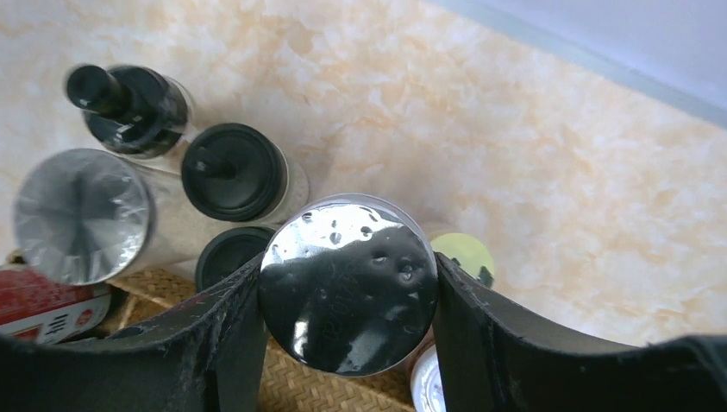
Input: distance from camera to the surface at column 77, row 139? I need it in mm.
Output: I'd estimate 345 millimetres.
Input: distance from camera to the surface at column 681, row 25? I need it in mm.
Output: I'd estimate 338 millimetres.
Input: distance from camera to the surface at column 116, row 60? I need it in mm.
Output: I'd estimate 348 millimetres.
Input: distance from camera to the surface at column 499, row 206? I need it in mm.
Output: I'd estimate 334 millimetres.
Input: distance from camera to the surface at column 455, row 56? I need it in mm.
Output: I'd estimate 342 millimetres.
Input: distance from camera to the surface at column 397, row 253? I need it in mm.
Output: I'd estimate 115 millimetres.
